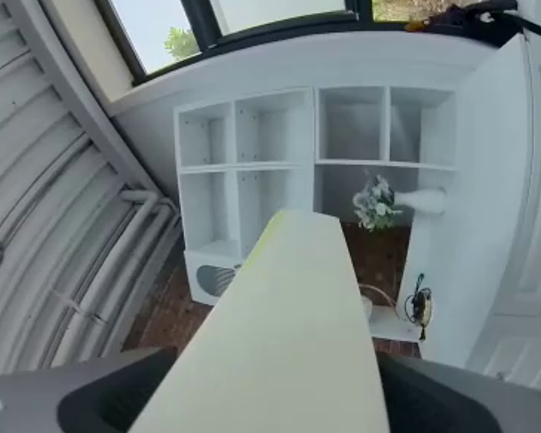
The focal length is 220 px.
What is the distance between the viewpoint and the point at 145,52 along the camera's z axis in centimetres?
131.8

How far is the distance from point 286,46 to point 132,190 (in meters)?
1.613

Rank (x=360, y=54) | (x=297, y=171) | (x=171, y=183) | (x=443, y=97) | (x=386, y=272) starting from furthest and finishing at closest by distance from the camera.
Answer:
(x=171, y=183)
(x=386, y=272)
(x=297, y=171)
(x=360, y=54)
(x=443, y=97)

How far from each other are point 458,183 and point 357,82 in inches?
18.59

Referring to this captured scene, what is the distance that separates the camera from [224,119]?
3.713 feet

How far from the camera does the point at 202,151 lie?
1140 millimetres

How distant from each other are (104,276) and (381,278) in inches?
66.76

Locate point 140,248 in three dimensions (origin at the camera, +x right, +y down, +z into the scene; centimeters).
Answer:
(-93.1, 21.1, 145.0)

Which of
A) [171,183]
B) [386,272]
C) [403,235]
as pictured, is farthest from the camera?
[171,183]

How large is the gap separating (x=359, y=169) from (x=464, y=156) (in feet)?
2.355

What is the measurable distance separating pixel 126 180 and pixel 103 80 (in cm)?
79.3

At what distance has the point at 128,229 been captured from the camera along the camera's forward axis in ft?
4.520

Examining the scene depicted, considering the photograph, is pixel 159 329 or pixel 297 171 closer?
pixel 297 171

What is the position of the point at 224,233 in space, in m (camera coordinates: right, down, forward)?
(-0.269, 0.098, 1.290)

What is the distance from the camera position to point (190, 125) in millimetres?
1046

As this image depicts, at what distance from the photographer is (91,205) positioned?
1.441 m

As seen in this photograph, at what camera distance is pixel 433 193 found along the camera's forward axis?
0.717 meters

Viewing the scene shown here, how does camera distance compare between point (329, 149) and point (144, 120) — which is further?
point (144, 120)

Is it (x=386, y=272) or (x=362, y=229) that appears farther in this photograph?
(x=362, y=229)

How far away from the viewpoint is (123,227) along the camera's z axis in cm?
171.1

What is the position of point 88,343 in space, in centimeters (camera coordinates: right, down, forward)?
(-114.6, 75.8, 102.5)

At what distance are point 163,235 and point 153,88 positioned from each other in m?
1.078

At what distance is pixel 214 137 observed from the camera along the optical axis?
46.43 inches
